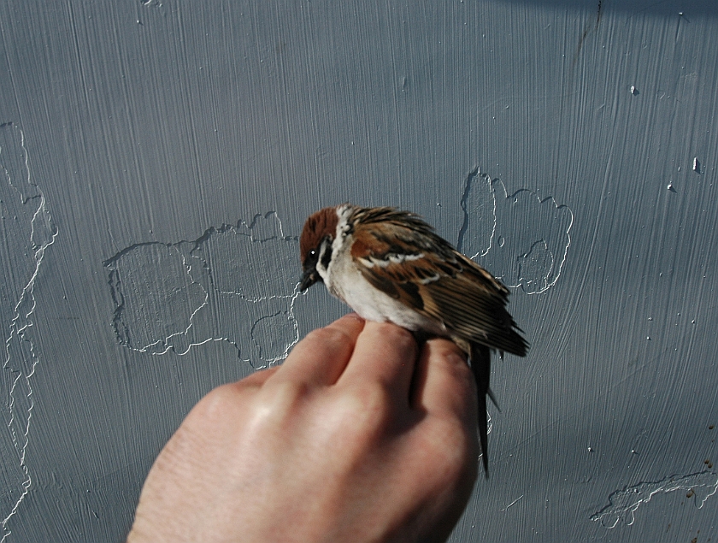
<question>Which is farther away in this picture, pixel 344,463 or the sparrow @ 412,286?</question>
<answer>The sparrow @ 412,286</answer>
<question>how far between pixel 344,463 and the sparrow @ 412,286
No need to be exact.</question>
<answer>Approximately 89mm</answer>
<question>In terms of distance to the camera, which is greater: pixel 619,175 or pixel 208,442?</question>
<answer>Pixel 619,175</answer>
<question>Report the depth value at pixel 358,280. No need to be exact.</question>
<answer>Approximately 232mm</answer>
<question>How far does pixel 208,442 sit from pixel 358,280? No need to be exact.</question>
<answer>Approximately 89mm</answer>
